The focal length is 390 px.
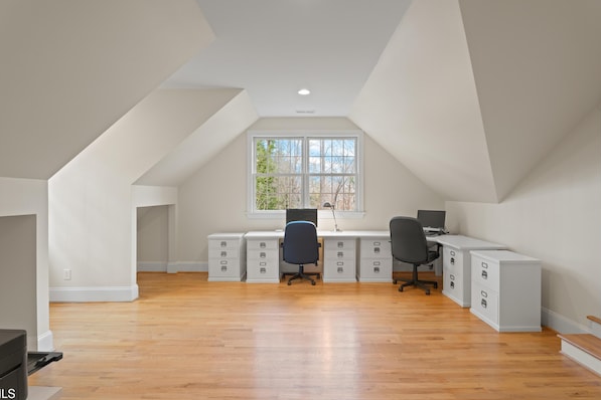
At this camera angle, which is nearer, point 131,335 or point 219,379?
point 219,379

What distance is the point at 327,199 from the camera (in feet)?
20.9

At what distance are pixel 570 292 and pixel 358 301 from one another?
6.80ft

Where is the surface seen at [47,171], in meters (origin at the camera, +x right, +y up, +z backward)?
(-1.92, 0.22, -2.96)

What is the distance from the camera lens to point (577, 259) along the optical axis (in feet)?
10.5

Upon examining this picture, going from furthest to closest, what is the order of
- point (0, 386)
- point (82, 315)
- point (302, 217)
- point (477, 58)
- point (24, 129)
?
point (302, 217)
point (82, 315)
point (477, 58)
point (24, 129)
point (0, 386)

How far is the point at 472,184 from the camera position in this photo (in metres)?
4.51

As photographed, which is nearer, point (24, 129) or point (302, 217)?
point (24, 129)

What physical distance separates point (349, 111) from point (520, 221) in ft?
9.18

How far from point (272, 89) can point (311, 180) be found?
209 cm

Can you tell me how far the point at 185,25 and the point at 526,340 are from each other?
3663 mm

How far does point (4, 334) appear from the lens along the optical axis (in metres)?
1.20

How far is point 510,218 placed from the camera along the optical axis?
4.19 meters

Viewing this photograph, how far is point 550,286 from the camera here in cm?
356

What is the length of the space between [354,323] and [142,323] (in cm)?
206

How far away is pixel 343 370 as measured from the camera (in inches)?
106

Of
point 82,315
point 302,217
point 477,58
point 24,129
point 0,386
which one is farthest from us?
point 302,217

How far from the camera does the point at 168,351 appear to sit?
3088 mm

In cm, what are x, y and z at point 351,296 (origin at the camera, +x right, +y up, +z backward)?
(63, -118, -470)

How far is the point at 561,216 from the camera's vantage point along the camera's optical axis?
339 cm

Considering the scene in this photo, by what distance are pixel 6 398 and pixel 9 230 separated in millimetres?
2245

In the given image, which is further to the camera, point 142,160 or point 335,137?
point 335,137

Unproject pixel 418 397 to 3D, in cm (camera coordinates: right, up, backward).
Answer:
(71, -119, -233)
